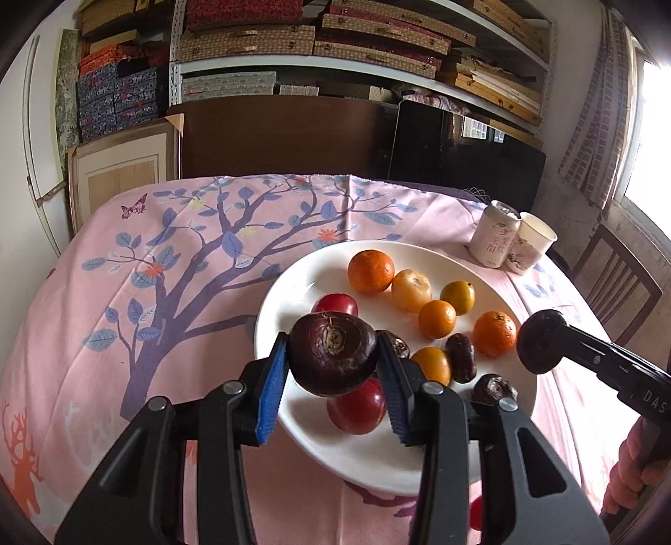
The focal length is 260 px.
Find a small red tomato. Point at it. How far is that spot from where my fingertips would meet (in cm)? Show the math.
Where the fingertips would meet: at (331, 343), depth ~ 13.1 cm
Small red tomato: at (331, 301), depth ~ 20.3 cm
Ahead = object depth - fingertip depth = 20.3 - 13.1 = 7.2 cm
Right of the fingertips ~ 0.0 cm
Down from the fingertips ~ -1.5 cm
Straight-line distance = sqrt(ahead**2 + right**2 + down**2) = sqrt(7.2**2 + 0.0**2 + (-1.5)**2) = 7.4 cm
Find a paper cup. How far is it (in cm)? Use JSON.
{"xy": [537, 235], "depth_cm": 28.6}
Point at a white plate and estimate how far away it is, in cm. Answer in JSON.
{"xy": [373, 460], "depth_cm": 13.6}
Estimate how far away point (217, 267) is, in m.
0.271
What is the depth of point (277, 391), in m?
0.091
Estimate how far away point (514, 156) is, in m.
0.984
